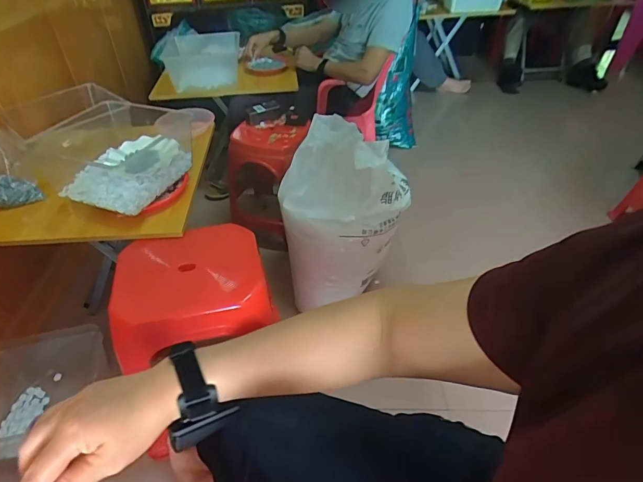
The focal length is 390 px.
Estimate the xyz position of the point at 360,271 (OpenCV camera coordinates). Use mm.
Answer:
(115, 95, 1248)

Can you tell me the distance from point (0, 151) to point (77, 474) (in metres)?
0.991

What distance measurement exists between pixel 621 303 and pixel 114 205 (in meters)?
0.929

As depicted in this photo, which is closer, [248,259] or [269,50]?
[248,259]

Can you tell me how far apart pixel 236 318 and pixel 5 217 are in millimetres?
717

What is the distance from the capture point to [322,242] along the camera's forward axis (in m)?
1.141

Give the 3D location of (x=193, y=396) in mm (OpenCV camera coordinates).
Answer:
(-113, 138, 338)

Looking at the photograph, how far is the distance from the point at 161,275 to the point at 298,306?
1.919ft

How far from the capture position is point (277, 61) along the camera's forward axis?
1.895 m

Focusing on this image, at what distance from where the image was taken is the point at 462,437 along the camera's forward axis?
528 millimetres

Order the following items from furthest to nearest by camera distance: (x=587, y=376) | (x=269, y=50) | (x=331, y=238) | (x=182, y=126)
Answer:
(x=269, y=50) → (x=182, y=126) → (x=331, y=238) → (x=587, y=376)

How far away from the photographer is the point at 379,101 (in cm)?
199.1

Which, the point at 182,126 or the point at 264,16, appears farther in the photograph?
the point at 264,16

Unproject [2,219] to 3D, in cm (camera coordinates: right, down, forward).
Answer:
(-83.6, -5.5, 95.1)

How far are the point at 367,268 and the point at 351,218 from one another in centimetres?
24.8

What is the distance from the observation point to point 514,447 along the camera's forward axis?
280 millimetres

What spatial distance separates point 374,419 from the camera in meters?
0.558

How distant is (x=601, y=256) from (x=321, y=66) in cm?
165.1

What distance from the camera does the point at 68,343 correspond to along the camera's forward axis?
4.138ft

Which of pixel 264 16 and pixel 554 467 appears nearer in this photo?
pixel 554 467

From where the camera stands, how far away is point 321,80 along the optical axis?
65.63 inches

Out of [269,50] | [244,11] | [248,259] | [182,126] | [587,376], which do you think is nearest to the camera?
[587,376]

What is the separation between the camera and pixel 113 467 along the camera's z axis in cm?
30.8
